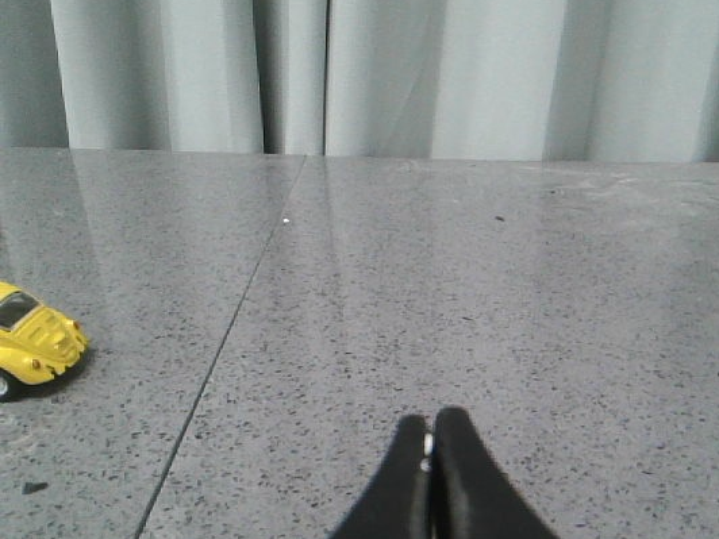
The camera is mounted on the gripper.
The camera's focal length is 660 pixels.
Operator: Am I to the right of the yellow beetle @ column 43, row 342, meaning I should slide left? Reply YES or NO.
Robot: YES
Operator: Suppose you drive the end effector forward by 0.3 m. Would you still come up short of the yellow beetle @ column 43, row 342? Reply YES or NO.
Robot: NO
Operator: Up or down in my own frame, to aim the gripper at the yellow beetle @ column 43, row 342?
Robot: down
